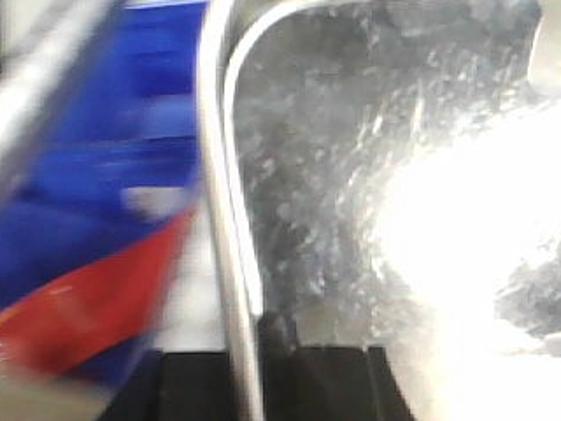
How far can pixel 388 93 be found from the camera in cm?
16.0

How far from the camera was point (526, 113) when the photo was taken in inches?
6.77

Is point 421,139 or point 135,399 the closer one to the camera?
point 135,399

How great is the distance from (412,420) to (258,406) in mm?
17

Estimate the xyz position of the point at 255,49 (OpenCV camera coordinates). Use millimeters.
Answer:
(-5, -30, 163)

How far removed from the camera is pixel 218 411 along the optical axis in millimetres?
99

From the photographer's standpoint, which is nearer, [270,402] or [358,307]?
[270,402]

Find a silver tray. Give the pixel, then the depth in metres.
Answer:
[444, 160], 0.164 metres

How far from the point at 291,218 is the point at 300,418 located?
6.3 centimetres

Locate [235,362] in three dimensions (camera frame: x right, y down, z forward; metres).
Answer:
(-0.006, 0.019, 0.108)

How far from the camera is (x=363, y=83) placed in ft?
0.524

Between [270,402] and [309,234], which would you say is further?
[309,234]

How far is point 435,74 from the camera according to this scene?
6.39 inches

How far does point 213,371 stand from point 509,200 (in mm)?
84

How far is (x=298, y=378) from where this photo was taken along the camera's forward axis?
0.102 metres

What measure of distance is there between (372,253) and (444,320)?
18mm

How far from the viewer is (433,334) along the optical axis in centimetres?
15.9

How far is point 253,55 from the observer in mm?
162
